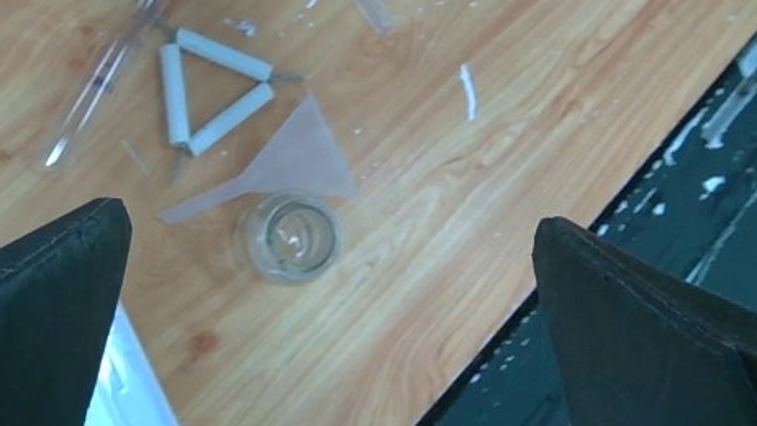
Pulling a blind down over this picture from the top, which disappears first: the cup at <290, 240> or the triangle at <205, 86>?
The triangle
If a loop walks image rows from top to bottom, which of the cup at <290, 240> or the triangle at <205, 86> does it hit first?
The triangle
